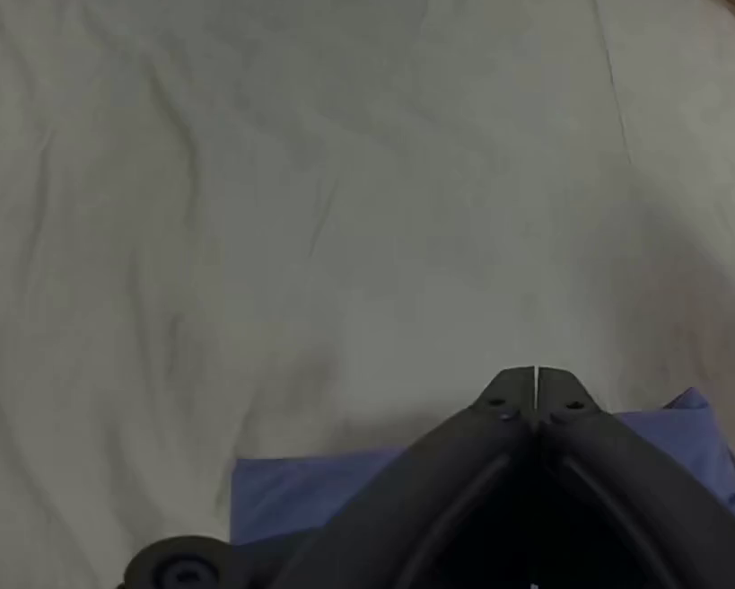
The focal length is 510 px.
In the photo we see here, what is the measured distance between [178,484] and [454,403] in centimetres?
14.6

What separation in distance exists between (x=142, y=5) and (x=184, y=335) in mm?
443

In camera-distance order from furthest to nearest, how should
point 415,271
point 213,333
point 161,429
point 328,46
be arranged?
1. point 328,46
2. point 415,271
3. point 213,333
4. point 161,429

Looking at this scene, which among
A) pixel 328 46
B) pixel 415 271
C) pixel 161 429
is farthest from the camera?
pixel 328 46

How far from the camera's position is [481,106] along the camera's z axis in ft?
1.342

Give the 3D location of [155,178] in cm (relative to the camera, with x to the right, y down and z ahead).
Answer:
(-15.7, -7.3, 35.5)

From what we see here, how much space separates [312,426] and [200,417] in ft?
0.190

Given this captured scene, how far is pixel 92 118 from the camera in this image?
1.296 ft

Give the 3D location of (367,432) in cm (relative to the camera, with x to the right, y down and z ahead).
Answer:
(-0.3, 6.9, 25.8)

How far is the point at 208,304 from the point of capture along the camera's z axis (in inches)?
11.73

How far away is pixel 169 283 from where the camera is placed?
1.004ft

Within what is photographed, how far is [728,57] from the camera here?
19.38 inches

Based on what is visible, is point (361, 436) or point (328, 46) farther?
point (328, 46)

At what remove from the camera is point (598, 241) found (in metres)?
0.323

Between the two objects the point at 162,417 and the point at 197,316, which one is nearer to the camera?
the point at 162,417

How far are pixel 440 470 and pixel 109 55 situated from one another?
0.527 m

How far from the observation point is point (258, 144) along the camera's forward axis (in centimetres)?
37.7

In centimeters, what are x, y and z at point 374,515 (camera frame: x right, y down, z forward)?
(-0.1, 3.3, 7.3)

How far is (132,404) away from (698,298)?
34.7 cm

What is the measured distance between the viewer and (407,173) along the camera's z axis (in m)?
0.359

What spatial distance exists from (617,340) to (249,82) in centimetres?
36.2

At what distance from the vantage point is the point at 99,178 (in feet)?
1.164

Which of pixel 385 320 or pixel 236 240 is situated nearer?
pixel 385 320
